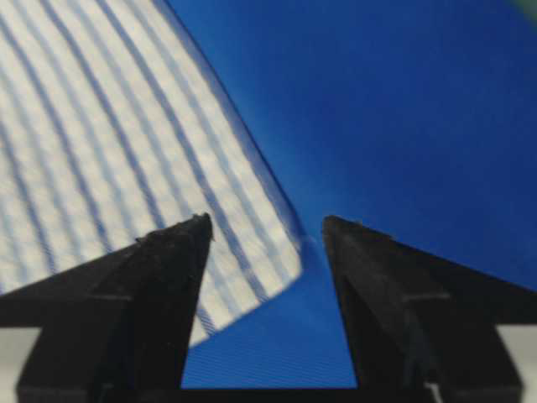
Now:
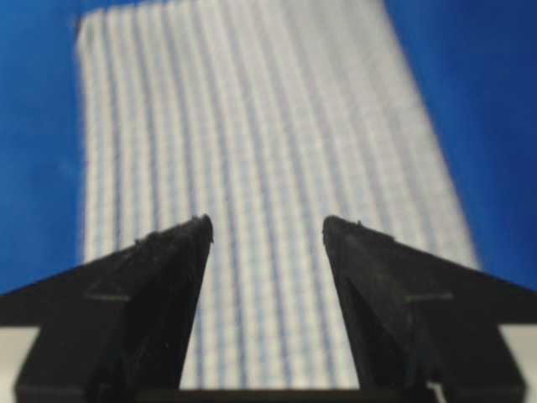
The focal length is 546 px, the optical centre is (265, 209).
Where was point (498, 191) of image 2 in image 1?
[260, 59]
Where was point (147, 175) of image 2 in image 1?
out of view
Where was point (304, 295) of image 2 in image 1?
hidden
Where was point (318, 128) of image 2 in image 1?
[12, 54]
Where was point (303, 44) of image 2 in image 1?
out of view
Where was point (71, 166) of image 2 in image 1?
out of view
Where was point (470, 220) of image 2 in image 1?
[232, 110]
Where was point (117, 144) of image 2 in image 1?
out of view
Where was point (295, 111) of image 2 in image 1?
out of view
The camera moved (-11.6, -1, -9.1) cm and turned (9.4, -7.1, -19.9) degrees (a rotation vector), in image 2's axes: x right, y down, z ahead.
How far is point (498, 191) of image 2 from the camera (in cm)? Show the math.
Same point in image 1: (260, 59)
Lens distortion: small
With the camera's turn undone = (260, 59) rotated by (-9.4, 7.1, 19.9) degrees = (361, 168)
Disparity in x = 361 - 498 = -137 px
Pixels from centre = 361 - 265 = 96 px
Depth = (focal length · move right - pixels from centre · move ahead) / disparity = (546 · (-11.6) - 96 · (-9.1)) / (-137) = (-6333.6 - (-873.6)) / (-137) = -5460 / (-137) = 39.9 cm
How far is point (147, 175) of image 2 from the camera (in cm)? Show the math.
Same point in image 1: out of view, so can't triangulate
Estimated depth ≈ 41.1 cm
